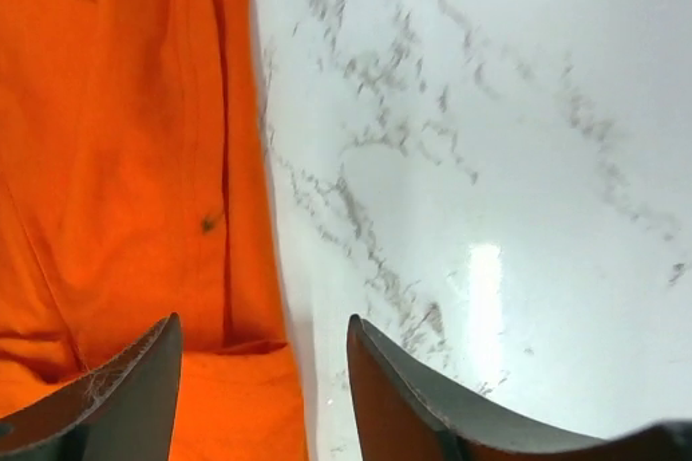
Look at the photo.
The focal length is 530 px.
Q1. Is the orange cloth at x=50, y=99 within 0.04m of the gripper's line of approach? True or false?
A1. false

